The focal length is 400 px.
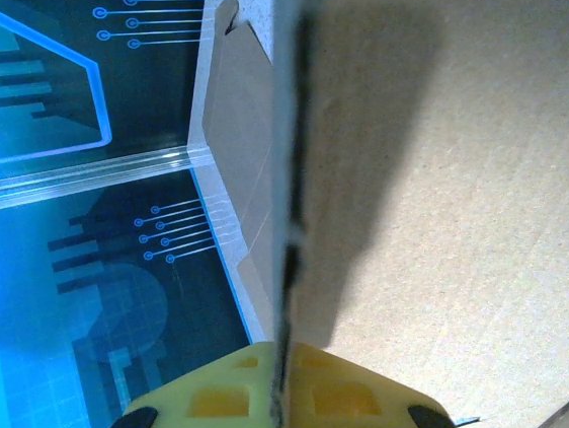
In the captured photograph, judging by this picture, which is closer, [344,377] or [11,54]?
[344,377]

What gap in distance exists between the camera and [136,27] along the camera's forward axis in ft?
1.761

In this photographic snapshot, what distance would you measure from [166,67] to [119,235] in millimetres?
347

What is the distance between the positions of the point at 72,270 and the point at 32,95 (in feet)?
1.058

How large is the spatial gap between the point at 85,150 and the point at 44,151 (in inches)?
2.80

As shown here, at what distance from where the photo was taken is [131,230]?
0.792 meters

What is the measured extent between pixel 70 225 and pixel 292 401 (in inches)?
32.07

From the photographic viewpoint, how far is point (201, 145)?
2.281 ft

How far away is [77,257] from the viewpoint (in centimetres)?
74.5

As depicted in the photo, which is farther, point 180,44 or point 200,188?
point 200,188

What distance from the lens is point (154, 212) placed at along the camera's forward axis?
0.820m

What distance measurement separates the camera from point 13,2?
44.7 centimetres

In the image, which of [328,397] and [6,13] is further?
[6,13]

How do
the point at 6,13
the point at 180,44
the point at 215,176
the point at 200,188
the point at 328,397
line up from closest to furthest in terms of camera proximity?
the point at 328,397 < the point at 6,13 < the point at 180,44 < the point at 215,176 < the point at 200,188

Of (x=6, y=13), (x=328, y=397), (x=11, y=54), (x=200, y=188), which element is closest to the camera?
(x=328, y=397)

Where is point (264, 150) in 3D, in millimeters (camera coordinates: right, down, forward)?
(-20, -65, 408)

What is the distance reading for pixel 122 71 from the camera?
23.66 inches

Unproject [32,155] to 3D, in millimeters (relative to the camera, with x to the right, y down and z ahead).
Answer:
(-457, -106, 705)

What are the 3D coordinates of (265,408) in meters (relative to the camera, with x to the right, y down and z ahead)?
(-0.003, 0.031, 0.063)

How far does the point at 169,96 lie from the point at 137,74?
85 millimetres

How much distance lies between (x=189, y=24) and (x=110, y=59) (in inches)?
4.97

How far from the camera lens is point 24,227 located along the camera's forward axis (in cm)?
73.8

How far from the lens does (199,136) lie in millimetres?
695
